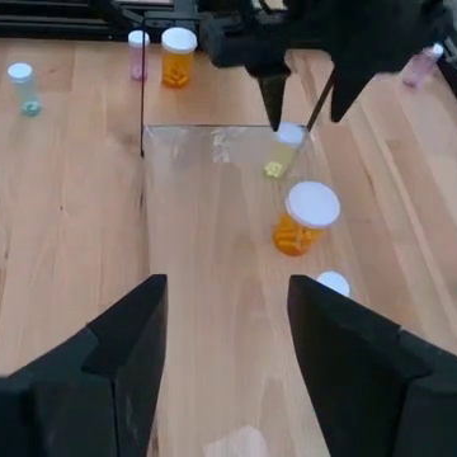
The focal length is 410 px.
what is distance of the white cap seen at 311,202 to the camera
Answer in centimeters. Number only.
35.7
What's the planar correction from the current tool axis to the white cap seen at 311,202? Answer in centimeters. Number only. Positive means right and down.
(9.6, 5.0)
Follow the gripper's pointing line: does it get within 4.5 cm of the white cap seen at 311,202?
no
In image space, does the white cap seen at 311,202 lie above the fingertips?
yes
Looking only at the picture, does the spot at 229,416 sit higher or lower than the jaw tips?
lower
